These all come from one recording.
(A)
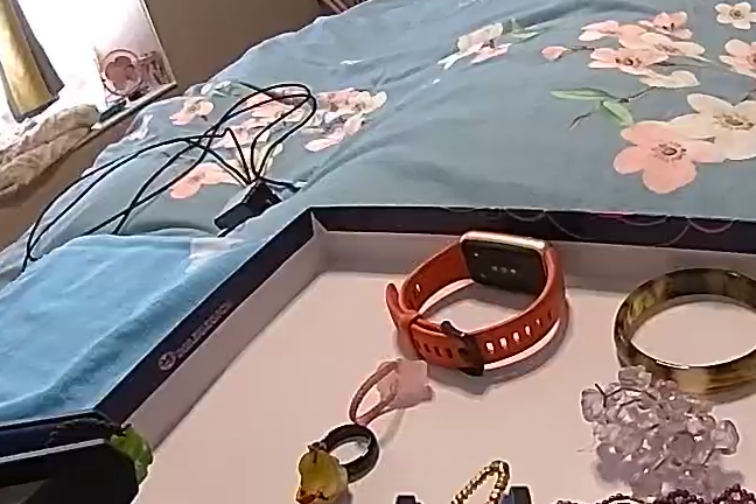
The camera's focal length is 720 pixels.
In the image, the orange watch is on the right.
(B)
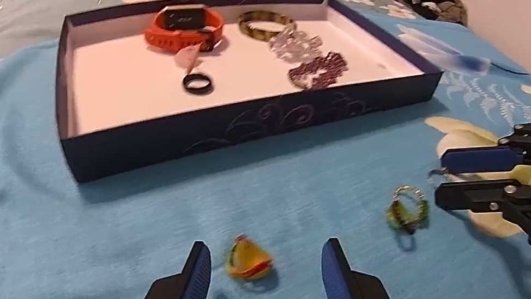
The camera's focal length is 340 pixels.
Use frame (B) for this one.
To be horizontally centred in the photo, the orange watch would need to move right.
